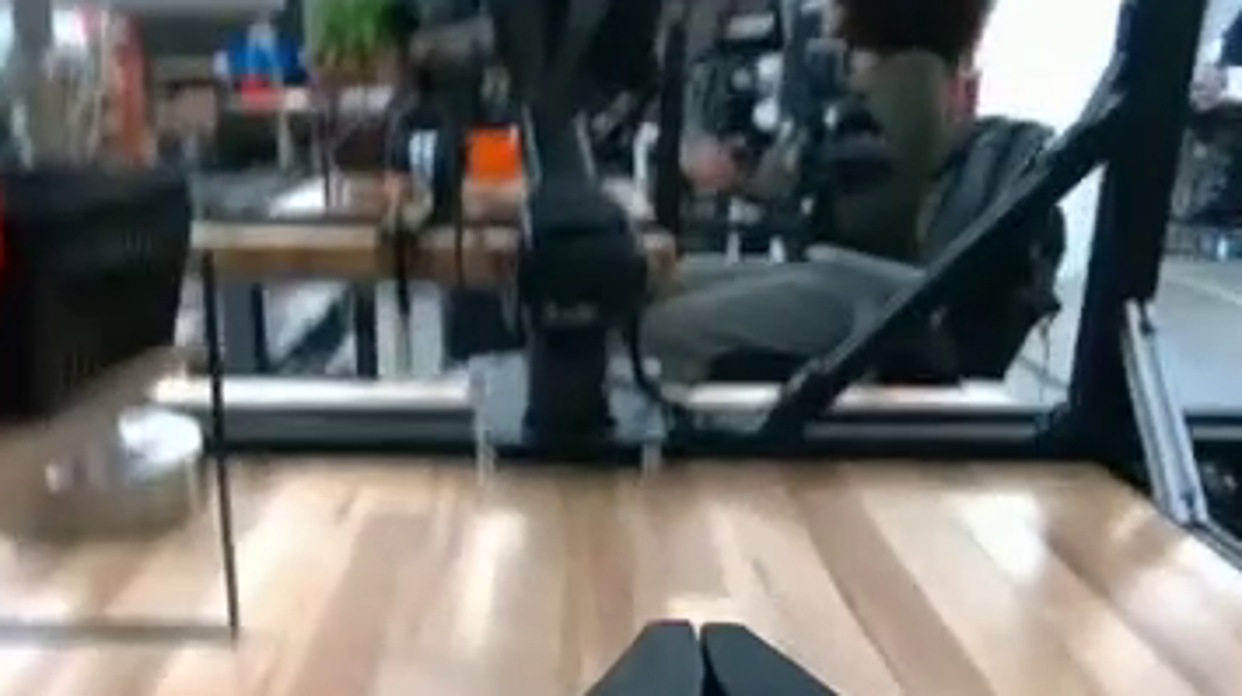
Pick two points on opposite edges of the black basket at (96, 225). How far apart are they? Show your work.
Real size ≈ 6.5 cm
Edges: (85, 173), (85, 386)
Apparent size = 386 - 173 = 213 px
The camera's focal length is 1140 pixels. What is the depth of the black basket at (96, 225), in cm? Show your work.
Depth = focal length × real size / apparent size = 1140 × 6.5 / 213 = 34.8 cm
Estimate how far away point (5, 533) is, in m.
0.624
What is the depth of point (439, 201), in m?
1.872
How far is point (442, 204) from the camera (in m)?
1.862
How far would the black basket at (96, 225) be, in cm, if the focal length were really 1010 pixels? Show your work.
Depth = focal length × real size / apparent size = 1010 × 6.5 / 213 = 30.8 cm
